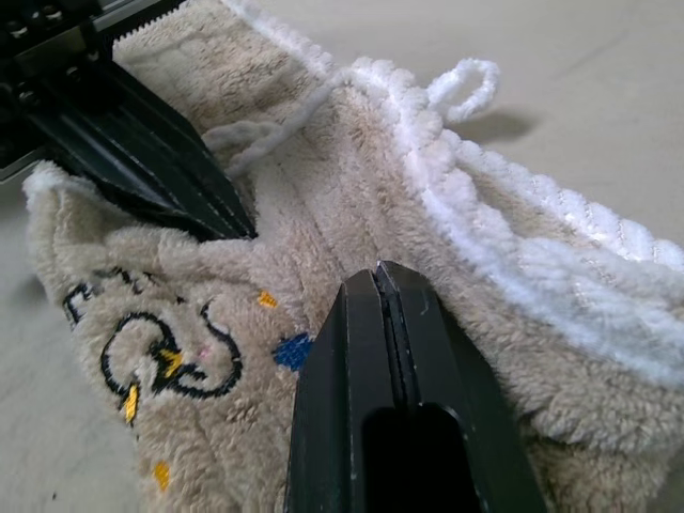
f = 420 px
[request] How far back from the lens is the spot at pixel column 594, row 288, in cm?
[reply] approximately 7.3 cm
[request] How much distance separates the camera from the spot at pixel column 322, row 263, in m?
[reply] approximately 0.101 m
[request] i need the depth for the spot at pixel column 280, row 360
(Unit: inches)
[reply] approximately 3.5 in
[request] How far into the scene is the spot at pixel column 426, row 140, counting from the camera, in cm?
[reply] approximately 10.5 cm
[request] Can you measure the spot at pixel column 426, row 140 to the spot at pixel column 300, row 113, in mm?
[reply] approximately 45 mm
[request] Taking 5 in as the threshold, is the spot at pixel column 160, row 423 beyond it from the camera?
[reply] nope
